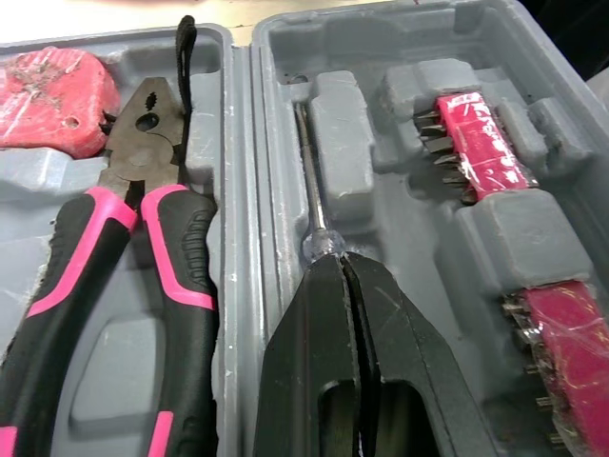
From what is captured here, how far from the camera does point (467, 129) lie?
127mm

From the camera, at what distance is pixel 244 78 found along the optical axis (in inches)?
5.62

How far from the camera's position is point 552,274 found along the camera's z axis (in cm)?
9.7

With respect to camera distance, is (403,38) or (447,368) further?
(403,38)

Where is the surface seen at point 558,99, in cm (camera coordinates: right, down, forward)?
(9.0, -4.7, 13.2)

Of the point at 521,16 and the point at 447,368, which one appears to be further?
the point at 521,16

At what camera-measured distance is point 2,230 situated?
0.407ft

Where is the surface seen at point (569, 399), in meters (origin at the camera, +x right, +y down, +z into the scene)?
(0.059, 0.038, 0.084)

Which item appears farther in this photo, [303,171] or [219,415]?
[303,171]

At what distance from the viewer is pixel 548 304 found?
9.5cm

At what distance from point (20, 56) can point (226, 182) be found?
4.70 inches

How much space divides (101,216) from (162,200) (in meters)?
0.018

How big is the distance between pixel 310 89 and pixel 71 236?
9.9 centimetres

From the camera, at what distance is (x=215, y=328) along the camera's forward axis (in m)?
0.099

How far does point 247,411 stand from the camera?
0.084 meters

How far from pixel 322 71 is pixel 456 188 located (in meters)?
0.085

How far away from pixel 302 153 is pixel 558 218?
0.262 feet

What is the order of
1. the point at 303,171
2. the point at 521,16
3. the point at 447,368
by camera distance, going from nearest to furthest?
the point at 447,368 < the point at 303,171 < the point at 521,16

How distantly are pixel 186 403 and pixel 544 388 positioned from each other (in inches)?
3.52

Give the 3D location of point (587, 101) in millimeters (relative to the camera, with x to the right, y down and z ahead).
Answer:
(95, -44, 125)

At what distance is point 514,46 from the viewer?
0.502ft

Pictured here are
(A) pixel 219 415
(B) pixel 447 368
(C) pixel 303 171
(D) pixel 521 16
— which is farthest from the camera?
(D) pixel 521 16

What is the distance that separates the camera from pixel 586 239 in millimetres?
119
